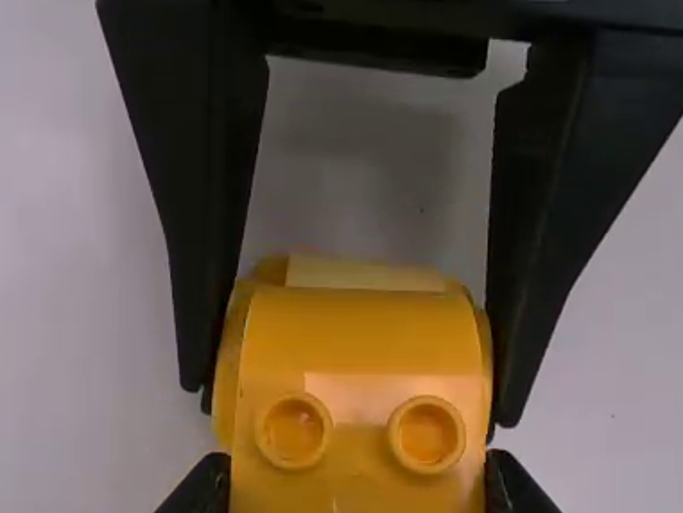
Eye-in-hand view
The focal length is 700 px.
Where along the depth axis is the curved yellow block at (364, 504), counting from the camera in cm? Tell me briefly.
About 8.9 cm from the camera.
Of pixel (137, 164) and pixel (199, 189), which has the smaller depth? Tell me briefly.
That's pixel (199, 189).
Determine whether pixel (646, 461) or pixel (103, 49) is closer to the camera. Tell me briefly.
Pretty sure it's pixel (646, 461).
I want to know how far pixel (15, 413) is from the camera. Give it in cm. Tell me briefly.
Somewhere near 16.2 cm.
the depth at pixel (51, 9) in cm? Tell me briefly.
It's about 20.3 cm away.
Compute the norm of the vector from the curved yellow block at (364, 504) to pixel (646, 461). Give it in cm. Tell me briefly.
approx 10.7 cm
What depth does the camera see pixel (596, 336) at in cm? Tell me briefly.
Close to 17.8 cm.
